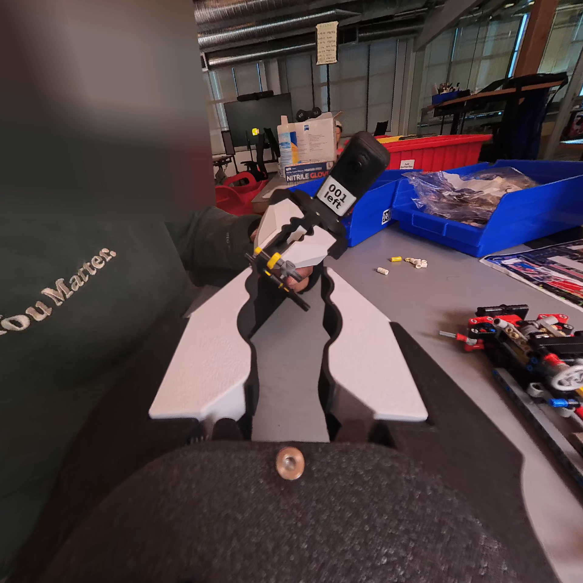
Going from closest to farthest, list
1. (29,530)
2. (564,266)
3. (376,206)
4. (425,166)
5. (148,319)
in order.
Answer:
(29,530), (148,319), (564,266), (376,206), (425,166)

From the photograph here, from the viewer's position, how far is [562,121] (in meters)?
3.896

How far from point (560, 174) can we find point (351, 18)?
6.420 meters

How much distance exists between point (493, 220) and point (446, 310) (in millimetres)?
174

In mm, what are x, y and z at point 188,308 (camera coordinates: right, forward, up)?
(-161, 380, -27)

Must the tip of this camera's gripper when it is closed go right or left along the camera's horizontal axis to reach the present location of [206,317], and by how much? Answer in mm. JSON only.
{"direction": "left", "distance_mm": 33}

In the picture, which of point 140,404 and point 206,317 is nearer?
point 140,404

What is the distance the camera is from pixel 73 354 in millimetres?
198

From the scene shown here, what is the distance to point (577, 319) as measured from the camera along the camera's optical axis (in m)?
0.266

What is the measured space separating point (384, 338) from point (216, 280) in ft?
1.217

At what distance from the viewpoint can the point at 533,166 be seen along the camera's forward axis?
51.0 centimetres

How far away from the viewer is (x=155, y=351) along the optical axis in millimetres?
79

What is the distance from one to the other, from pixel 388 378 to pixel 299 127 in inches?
51.93

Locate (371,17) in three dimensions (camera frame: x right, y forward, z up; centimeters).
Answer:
(152.0, 466.4, 522.5)

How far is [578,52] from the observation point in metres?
3.822

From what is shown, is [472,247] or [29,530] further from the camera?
[472,247]

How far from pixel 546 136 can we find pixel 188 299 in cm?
627.0

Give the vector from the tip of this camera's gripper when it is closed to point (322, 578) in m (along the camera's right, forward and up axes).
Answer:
(0.005, -0.116, -0.058)

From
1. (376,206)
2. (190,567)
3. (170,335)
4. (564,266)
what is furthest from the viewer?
(376,206)

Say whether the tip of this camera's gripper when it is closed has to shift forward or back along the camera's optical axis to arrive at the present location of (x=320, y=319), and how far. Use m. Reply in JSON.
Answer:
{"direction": "forward", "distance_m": 0.163}

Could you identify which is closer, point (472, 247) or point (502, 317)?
point (502, 317)

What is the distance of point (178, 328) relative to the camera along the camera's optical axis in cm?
8.9

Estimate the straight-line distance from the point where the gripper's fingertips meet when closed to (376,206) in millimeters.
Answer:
413

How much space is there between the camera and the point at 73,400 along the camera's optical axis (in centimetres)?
19.1

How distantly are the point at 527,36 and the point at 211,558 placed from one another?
16.868ft

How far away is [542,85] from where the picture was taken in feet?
7.471

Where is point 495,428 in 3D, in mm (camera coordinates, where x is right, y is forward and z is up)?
(146, 176, -98)
